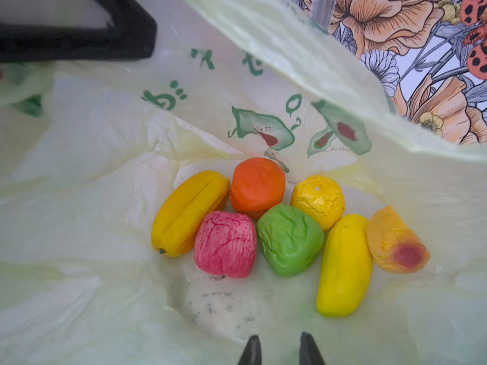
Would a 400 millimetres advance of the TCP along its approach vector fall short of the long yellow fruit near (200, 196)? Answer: no
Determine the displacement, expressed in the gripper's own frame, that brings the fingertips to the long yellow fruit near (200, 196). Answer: Using the gripper's own axes, the move from the fingertips to the long yellow fruit near (200, 196) is 89 millimetres to the left, 28 millimetres down and 198 millimetres forward.
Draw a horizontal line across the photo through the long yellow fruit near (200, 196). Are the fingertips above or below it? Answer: In the photo, the fingertips are below the long yellow fruit near (200, 196).
